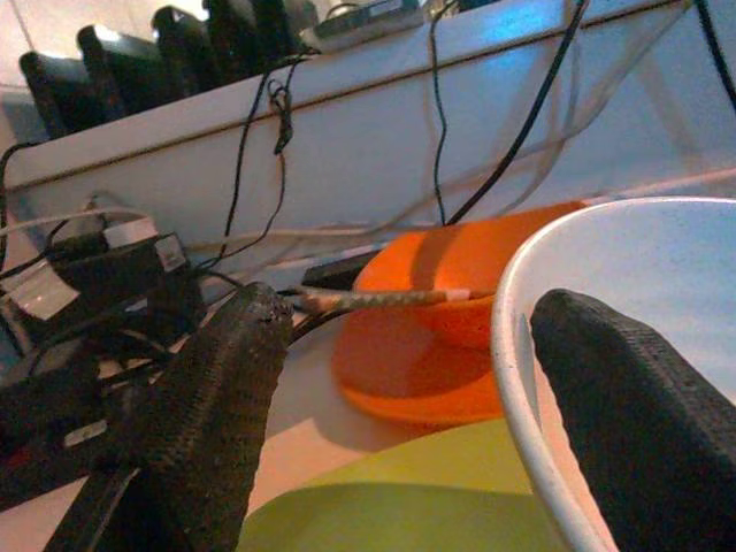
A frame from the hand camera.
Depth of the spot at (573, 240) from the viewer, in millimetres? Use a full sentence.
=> The camera sees the spot at (573, 240) at a depth of 133 mm.
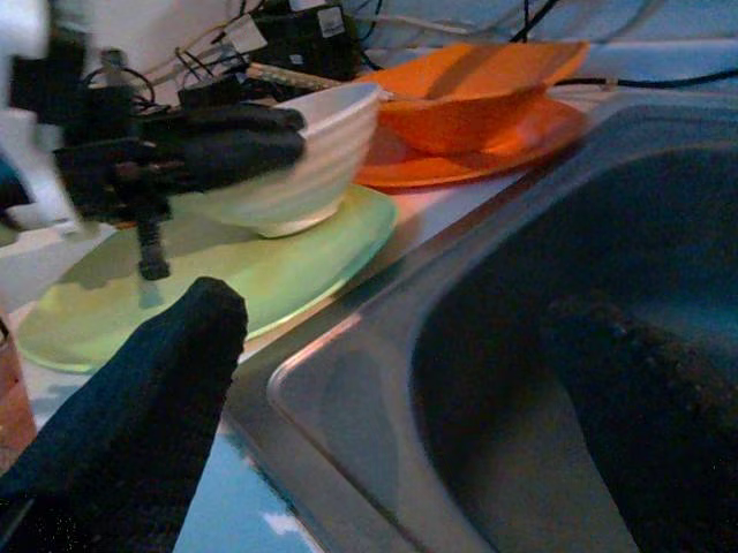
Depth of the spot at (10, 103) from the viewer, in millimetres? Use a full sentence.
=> The camera sees the spot at (10, 103) at a depth of 157 mm.
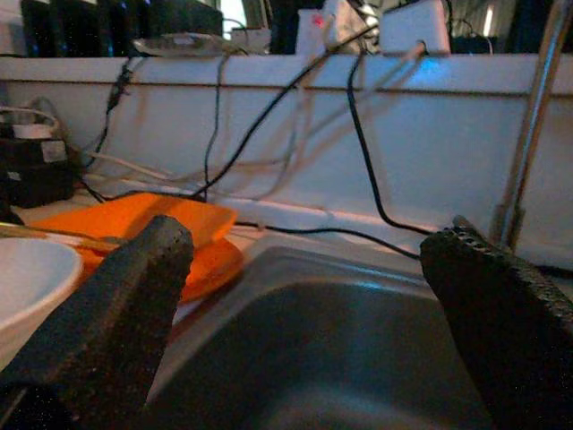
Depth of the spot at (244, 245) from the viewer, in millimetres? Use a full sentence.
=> The camera sees the spot at (244, 245) at a depth of 480 mm.
